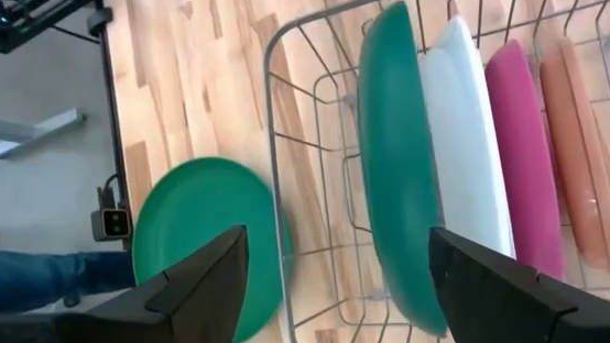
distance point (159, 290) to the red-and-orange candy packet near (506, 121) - Red-and-orange candy packet not visible.
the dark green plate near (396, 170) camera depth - 0.167 meters.
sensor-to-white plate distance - 0.175 meters.
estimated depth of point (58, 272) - 0.941 meters.
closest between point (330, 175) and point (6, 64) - Point (330, 175).
